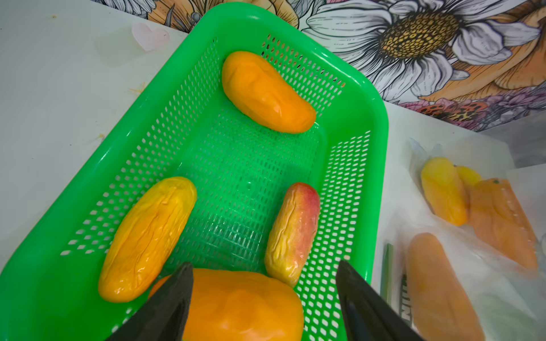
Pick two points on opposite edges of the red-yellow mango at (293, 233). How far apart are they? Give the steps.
True size ≈ 5.3 cm
Opposite edges: (273, 225), (313, 241)
Apparent size = √((313 − 273)² + (241 − 225)²) = 43 px
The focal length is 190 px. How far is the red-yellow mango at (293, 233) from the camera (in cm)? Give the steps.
Distance = focal length × true size ÷ apparent size = 190 × 5.3 ÷ 43 = 23.4 cm
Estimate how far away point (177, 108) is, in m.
0.21
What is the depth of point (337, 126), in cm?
31.6
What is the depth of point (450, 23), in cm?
28.1
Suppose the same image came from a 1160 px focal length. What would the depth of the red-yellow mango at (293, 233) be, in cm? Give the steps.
Distance = focal length × true size ÷ apparent size = 1160 × 5.3 ÷ 43 = 143.0 cm
